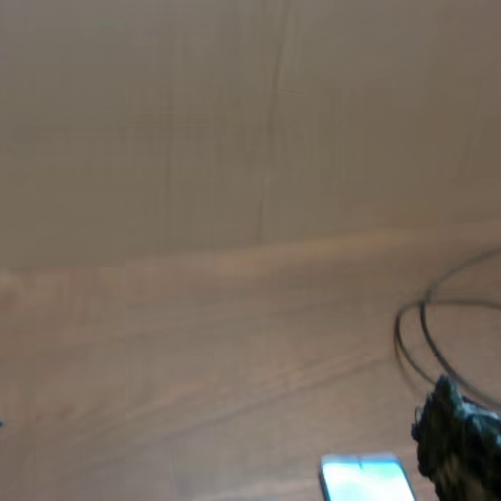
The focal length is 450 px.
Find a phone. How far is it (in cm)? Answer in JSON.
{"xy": [361, 478], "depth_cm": 39.7}
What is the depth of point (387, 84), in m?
0.650
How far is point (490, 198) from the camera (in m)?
0.833
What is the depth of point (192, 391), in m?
0.476
